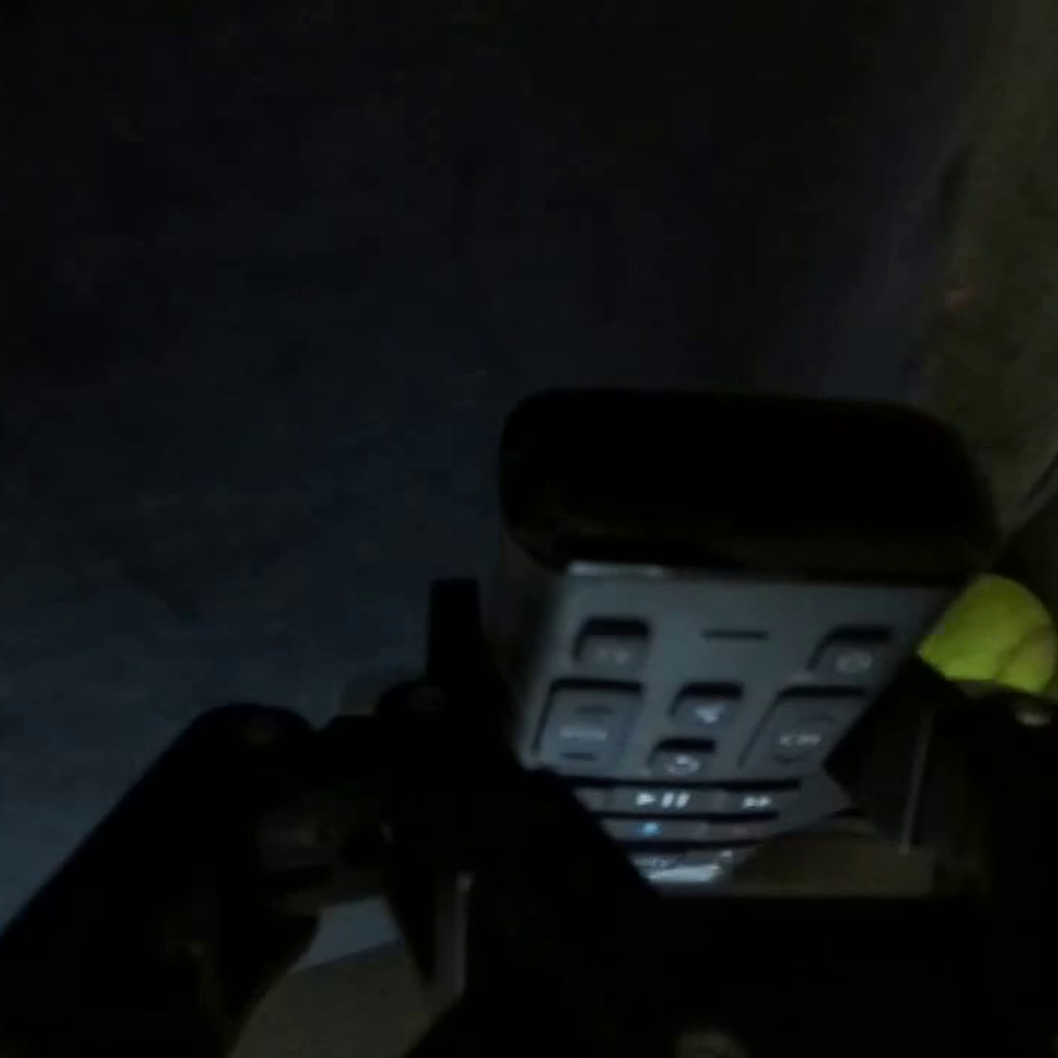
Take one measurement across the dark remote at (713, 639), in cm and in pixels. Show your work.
Real span ≈ 4.8 cm
Edge pixels: (490, 623), (910, 654)
Span in pixels = √((910 - 490)² + (654 - 623)²) = 421 px
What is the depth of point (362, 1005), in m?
0.38
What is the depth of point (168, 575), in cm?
19.7
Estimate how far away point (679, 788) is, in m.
0.14
